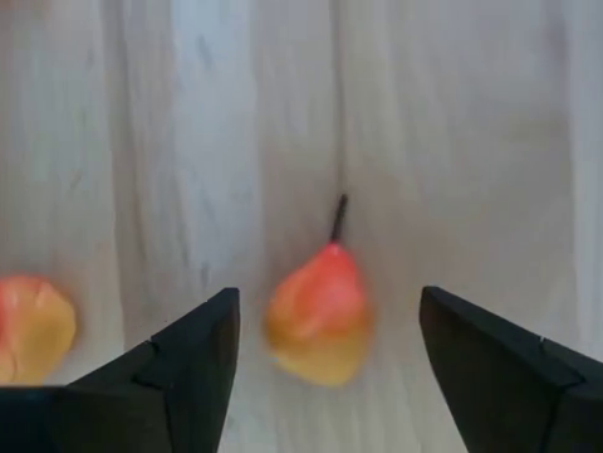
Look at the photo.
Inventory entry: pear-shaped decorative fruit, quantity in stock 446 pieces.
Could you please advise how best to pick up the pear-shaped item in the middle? Hold it gently around its rounded body rather than by the thin stem.
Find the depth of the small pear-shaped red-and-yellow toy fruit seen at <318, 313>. From the look of it, the small pear-shaped red-and-yellow toy fruit seen at <318, 313> is 10.7 centimeters from the camera.
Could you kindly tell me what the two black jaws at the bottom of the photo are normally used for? They are normally used for gripping and lifting objects.
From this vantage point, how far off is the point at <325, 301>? The point at <325, 301> is at a depth of 10.8 centimeters.
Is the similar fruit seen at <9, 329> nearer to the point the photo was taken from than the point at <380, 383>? Yes
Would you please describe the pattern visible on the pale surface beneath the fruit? It has a wood-grain look, with streaks and lines running roughly up and down the picture.
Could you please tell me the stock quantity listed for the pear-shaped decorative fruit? The listed stock quantity is 446 pieces.
